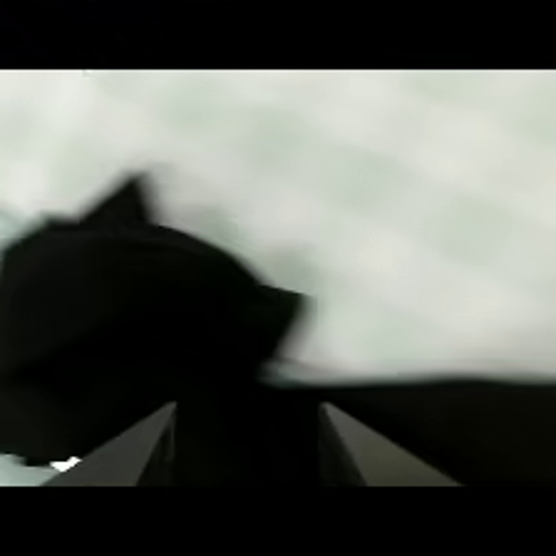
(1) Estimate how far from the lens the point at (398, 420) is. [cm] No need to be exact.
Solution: approximately 37 centimetres
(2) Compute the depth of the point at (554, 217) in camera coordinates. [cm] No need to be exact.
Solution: approximately 33 centimetres
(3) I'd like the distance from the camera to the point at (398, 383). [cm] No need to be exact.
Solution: approximately 37 centimetres
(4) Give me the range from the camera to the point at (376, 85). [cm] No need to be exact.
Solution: approximately 36 centimetres
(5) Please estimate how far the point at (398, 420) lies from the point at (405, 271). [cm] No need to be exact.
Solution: approximately 10 centimetres
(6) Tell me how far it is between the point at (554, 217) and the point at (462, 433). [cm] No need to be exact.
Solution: approximately 14 centimetres
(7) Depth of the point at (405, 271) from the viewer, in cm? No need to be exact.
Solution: approximately 37 centimetres
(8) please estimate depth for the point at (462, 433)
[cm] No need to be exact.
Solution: approximately 35 centimetres
